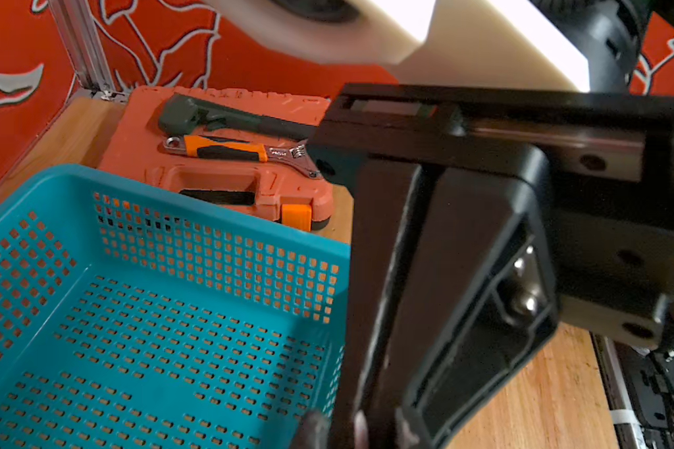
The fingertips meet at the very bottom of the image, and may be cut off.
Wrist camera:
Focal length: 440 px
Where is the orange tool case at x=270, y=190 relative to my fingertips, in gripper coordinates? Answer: 10.2 cm left / 15.3 cm down / 38.8 cm forward
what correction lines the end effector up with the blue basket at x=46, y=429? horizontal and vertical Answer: 26.4 cm left / 25.8 cm down
